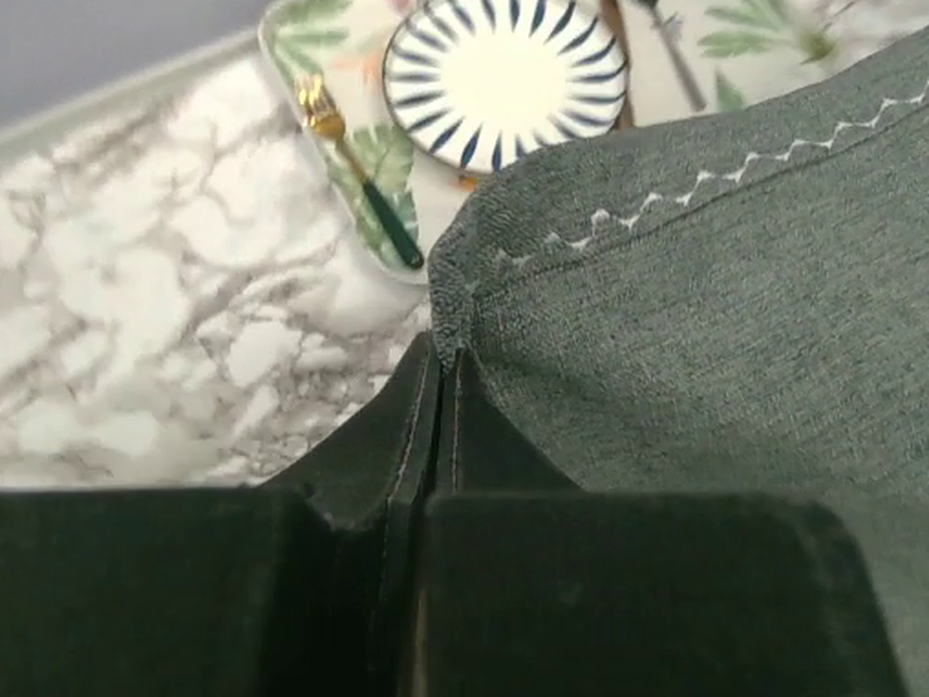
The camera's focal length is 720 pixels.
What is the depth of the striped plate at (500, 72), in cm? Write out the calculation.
True span ≈ 20.2 cm
Edges: (390, 108), (610, 32)
Span in pixels = √((610 − 390)² + (108 − 32)²) = 233 px
Distance = focal length × true span / span in pixels = 720 × 20.2 / 233 = 62.4 cm
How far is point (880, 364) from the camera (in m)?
0.189
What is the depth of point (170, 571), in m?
0.032
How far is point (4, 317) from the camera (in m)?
0.518
